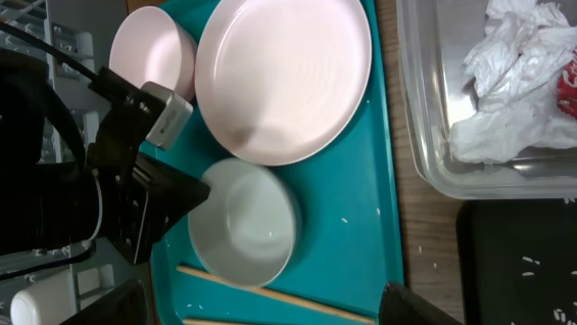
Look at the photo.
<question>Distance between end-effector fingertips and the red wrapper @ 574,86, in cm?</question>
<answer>Approximately 21.5 cm.</answer>
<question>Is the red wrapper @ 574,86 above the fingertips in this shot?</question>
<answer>Yes.</answer>
